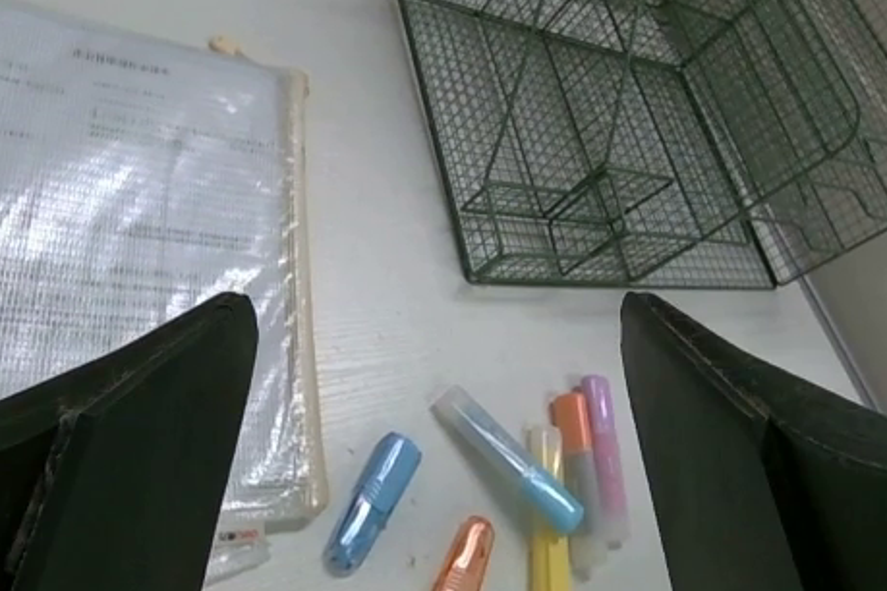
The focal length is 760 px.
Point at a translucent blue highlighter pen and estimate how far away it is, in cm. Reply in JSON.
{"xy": [453, 406], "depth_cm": 49.7}
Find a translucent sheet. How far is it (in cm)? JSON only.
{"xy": [87, 178], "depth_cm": 45.2}
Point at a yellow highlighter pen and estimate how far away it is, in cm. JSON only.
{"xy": [547, 549], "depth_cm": 47.8}
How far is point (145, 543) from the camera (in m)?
0.10
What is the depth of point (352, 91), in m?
0.61
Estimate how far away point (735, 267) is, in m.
0.77
